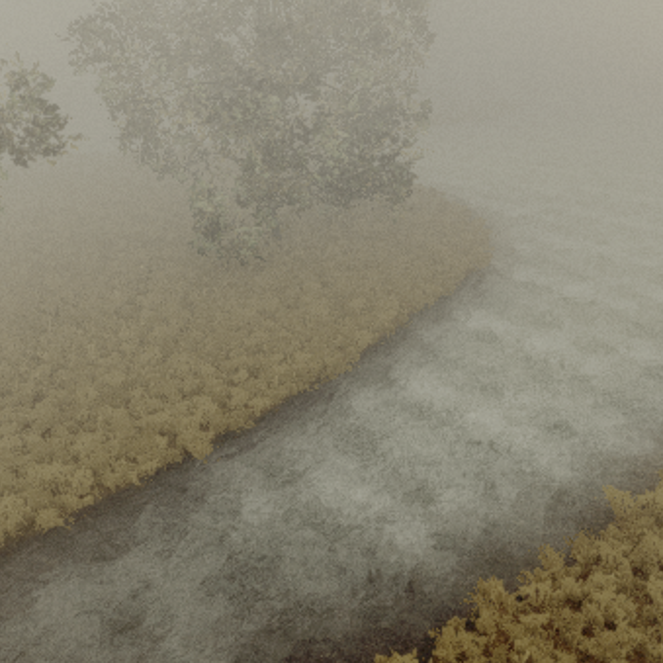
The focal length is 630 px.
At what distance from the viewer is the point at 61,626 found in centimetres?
1087

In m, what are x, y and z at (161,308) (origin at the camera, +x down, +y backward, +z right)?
(-0.83, -22.39, -6.29)

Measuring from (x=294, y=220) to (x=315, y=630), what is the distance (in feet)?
78.0

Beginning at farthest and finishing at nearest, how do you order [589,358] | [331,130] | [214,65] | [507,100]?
[507,100], [214,65], [331,130], [589,358]

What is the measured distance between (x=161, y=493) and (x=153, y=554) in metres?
1.85

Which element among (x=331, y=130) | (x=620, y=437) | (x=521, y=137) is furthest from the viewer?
(x=521, y=137)

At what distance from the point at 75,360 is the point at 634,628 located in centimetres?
1627

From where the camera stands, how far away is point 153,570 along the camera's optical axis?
1211cm

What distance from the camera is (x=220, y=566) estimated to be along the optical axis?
1222 cm

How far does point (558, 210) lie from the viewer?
34.7 meters

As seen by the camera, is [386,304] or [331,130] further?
[331,130]

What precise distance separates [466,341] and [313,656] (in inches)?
497

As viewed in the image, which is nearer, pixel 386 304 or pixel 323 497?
pixel 323 497

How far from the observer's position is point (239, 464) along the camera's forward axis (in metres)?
15.1

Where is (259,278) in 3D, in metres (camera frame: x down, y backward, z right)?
(-2.12, -25.38, -3.05)

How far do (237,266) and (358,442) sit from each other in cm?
1275

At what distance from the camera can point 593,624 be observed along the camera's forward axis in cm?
1096

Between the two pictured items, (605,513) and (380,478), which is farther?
(380,478)

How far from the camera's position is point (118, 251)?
29.7 metres

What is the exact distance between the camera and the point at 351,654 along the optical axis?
34.3 ft

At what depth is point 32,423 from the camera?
16.6 metres
